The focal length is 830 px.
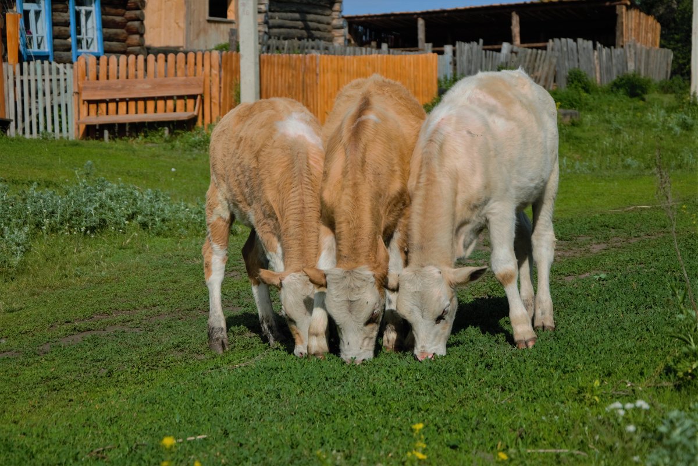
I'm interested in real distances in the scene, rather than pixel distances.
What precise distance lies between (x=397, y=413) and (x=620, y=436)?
1481 millimetres

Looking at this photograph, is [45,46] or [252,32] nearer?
[252,32]

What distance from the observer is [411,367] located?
21.4ft

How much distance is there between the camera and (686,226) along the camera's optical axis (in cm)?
1262

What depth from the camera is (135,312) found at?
9.68 meters

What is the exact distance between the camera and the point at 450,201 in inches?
279

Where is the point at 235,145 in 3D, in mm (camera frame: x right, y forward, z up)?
(-1183, 8648, 909)

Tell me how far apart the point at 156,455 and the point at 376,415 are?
1426 mm

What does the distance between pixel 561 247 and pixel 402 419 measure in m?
7.42

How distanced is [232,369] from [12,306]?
426 cm

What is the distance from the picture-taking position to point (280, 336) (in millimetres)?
8406

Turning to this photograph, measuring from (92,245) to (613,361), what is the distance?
8965 millimetres

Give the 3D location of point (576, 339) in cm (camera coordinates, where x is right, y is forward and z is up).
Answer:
(190, 690, -89)

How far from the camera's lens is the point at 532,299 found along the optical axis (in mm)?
8617

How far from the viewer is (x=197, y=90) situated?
21984 millimetres

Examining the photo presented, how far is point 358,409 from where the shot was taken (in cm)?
559

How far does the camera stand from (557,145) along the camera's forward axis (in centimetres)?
890

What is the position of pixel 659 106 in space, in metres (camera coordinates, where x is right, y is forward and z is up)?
(9.34, 24.86, 3.80)

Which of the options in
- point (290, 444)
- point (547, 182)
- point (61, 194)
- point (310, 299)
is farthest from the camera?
point (61, 194)

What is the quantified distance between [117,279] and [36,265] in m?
1.27

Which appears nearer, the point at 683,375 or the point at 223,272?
the point at 683,375

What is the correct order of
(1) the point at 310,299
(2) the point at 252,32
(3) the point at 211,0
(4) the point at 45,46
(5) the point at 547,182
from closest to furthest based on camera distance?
(1) the point at 310,299 → (5) the point at 547,182 → (2) the point at 252,32 → (4) the point at 45,46 → (3) the point at 211,0

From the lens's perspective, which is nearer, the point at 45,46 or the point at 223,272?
the point at 223,272
